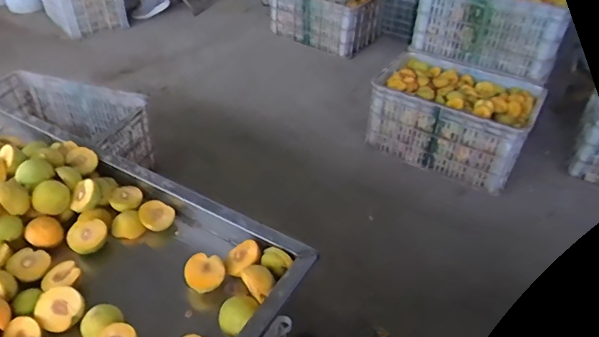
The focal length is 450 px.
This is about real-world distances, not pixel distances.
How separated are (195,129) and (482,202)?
1216 mm

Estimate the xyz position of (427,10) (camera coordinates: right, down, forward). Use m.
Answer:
(0.453, -0.559, 1.597)

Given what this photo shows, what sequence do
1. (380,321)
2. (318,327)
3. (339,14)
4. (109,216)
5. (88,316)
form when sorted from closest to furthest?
1. (88,316)
2. (109,216)
3. (318,327)
4. (380,321)
5. (339,14)

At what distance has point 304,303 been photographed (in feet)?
3.763

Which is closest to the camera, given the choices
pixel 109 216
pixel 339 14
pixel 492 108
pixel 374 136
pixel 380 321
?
pixel 109 216

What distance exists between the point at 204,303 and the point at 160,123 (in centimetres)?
142.6

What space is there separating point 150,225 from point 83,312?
7.47 inches

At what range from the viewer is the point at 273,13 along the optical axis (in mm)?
2528

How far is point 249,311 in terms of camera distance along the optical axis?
65.9 cm

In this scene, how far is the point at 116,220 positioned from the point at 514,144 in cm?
112.6

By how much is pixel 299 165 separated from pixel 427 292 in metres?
0.592

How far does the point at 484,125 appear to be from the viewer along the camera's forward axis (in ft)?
4.522

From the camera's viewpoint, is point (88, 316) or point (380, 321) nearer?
point (88, 316)

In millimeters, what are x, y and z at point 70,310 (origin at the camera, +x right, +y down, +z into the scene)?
(-335, 207, 661)

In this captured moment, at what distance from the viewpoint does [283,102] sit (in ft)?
6.068

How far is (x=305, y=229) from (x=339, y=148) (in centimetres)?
44.6

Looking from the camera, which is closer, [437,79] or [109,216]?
[109,216]

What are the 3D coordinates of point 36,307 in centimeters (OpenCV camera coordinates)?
(-38.0, 20.1, 65.3)

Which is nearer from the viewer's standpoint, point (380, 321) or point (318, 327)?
point (318, 327)

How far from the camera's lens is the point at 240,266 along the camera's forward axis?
0.738m

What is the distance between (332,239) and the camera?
57.91 inches

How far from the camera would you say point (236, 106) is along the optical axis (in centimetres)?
193.9

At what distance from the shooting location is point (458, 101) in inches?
57.84
